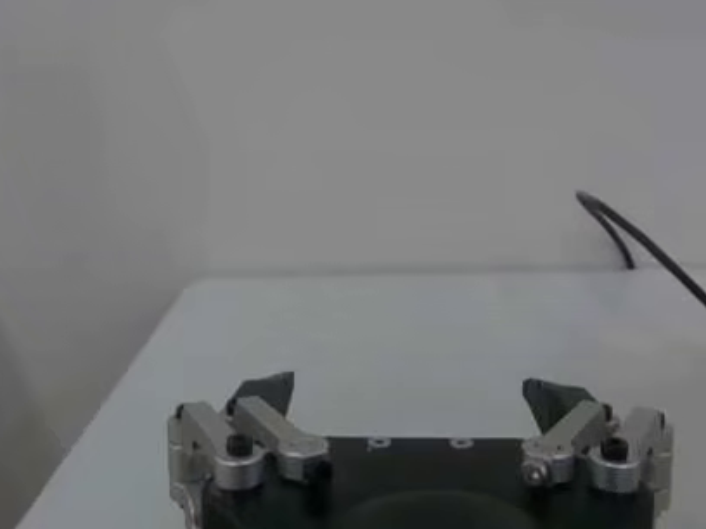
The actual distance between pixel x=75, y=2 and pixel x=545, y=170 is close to 43 cm.
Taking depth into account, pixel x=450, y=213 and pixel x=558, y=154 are 11 cm apart.
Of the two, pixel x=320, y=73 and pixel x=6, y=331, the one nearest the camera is pixel x=320, y=73.
